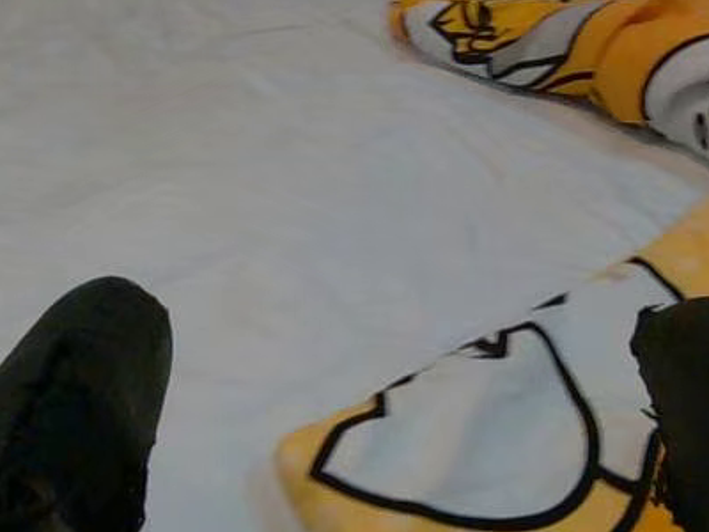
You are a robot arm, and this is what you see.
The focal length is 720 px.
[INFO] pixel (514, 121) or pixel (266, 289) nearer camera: pixel (266, 289)
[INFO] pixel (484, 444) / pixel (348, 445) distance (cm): 5
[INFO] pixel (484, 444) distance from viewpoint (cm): 28
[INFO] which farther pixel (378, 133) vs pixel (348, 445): pixel (378, 133)
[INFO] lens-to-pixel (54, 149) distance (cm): 57
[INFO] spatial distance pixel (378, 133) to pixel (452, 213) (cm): 12
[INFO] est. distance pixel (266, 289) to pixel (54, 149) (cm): 27
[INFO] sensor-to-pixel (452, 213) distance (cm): 44
